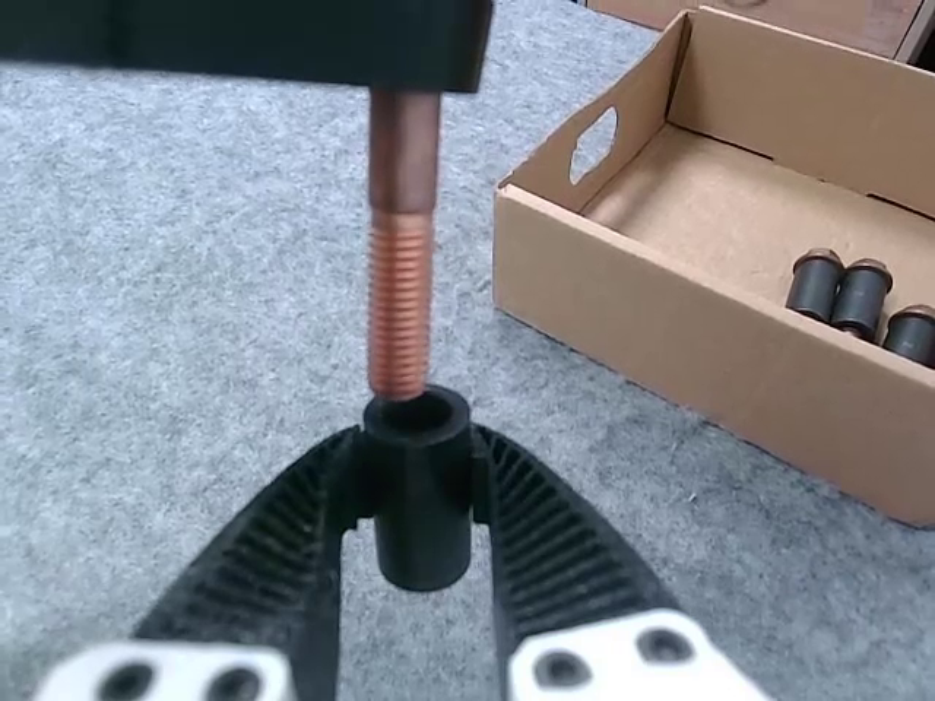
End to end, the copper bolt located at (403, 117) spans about 4.7 cm.
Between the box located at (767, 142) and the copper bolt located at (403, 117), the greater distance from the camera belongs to the box.
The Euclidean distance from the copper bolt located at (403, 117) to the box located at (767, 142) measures 31.6 cm.
